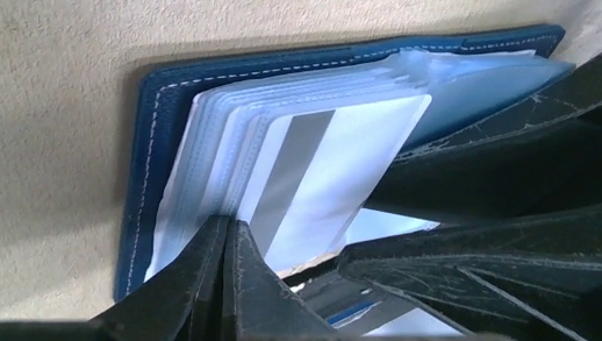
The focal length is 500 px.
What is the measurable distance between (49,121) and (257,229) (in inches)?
2.92

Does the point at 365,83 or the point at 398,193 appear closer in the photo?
the point at 365,83

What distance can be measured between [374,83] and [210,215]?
0.059 meters

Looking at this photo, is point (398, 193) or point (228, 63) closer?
point (228, 63)

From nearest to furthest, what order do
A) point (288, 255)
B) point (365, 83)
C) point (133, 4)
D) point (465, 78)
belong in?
1. point (133, 4)
2. point (365, 83)
3. point (465, 78)
4. point (288, 255)

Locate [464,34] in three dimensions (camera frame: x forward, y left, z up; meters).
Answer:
(0.164, -0.052, 0.044)

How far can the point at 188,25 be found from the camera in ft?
0.342

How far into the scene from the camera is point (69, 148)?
111mm

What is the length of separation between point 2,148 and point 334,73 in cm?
8.3

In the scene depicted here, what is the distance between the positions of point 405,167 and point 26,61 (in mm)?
121

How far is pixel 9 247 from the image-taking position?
0.124 m

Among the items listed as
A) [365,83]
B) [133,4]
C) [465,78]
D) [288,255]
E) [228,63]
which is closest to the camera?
[133,4]

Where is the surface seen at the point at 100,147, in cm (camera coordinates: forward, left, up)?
(11.6, 4.8, 0.6)

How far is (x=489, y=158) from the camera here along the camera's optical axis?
0.552 feet

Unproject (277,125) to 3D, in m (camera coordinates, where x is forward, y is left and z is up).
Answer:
(0.123, 0.006, 0.011)

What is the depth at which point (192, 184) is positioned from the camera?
13.2cm

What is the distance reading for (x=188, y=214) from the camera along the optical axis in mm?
141

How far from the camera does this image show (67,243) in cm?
13.5

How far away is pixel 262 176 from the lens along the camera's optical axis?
13.7 centimetres

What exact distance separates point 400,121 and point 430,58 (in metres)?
0.021

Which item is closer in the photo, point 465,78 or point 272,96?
point 272,96

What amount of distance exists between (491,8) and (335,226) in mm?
88

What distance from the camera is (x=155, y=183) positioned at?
0.427ft
